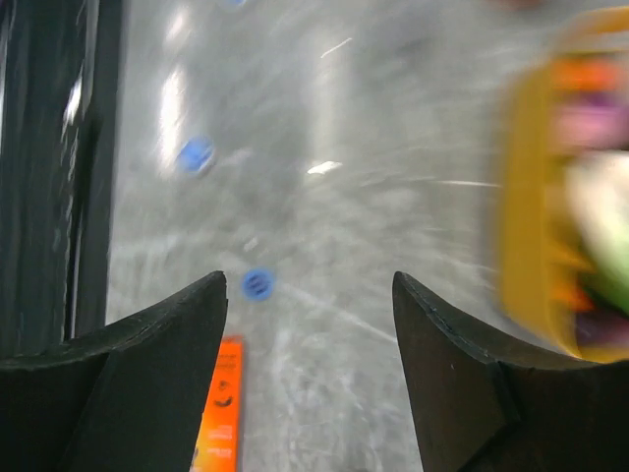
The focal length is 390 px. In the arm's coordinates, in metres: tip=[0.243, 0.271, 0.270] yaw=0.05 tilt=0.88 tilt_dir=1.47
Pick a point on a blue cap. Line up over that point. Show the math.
Blue cap: pixel (258, 280)
Where the gripper would land: (275, 250)
Error right in the picture ≈ -0.017 m
Error up in the picture ≈ -0.030 m
Picture right, in the arm's axes = (cos(yaw), sin(yaw)) = (cos(0.05), sin(0.05)) = (0.999, 0.050)
Picture up, in the arm's axes = (-sin(yaw), cos(yaw)) = (-0.050, 0.999)
Move = error right × picture right + error up × picture up = -0.017 × (0.999, 0.050) + (-0.030) × (-0.050, 0.999) = (-0.015, -0.031) m
Target = tip + move = (0.243, 0.271) + (-0.015, -0.031) = (0.228, 0.240) m
Distance to move = √((-0.015)² + (-0.031)²) = 0.034 m
Lined up already (within 0.02 m)? 0.034 ≥ 0.02, so no
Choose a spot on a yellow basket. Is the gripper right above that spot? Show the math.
Yellow basket: pixel (541, 258)
Where the gripper would land: (275, 250)
Error right in the picture ≈ 0.229 m
Error up in the picture ≈ -0.003 m
Picture right, in the arm's axes = (cos(yaw), sin(yaw)) = (cos(0.05), sin(0.05)) = (0.999, 0.050)
Picture up, in the arm's axes = (-sin(yaw), cos(yaw)) = (-0.050, 0.999)
Move = error right × picture right + error up × picture up = 0.229 × (0.999, 0.050) + (-0.003) × (-0.050, 0.999) = (0.229, 0.008) m
Target = tip + move = (0.243, 0.271) + (0.229, 0.008) = (0.472, 0.279) m
Distance to move = √(0.229² + 0.008²) = 0.229 m
Lined up (within 0.02 m)? 0.229 ≥ 0.02, so no
